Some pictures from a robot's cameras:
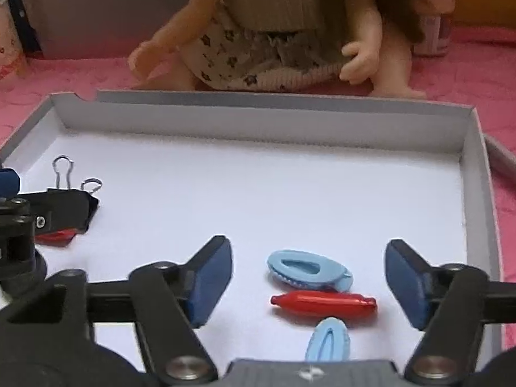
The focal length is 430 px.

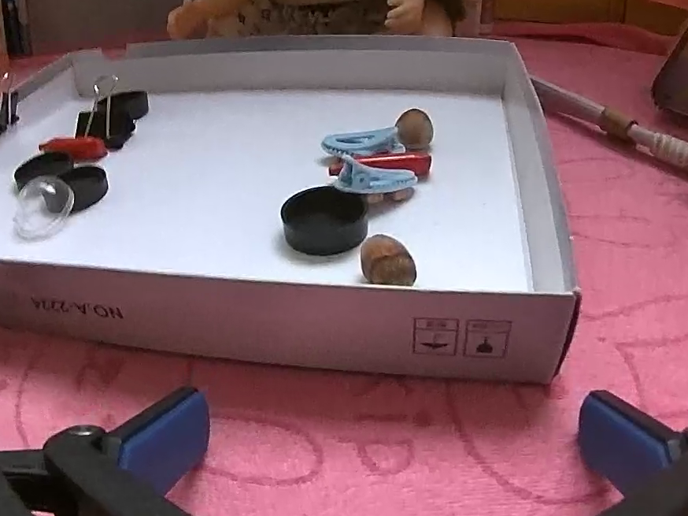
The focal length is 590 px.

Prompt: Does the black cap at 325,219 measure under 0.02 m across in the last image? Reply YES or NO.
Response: NO

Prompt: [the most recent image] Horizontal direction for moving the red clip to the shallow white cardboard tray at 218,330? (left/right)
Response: left

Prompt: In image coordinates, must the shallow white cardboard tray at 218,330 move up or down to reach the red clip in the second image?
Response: up

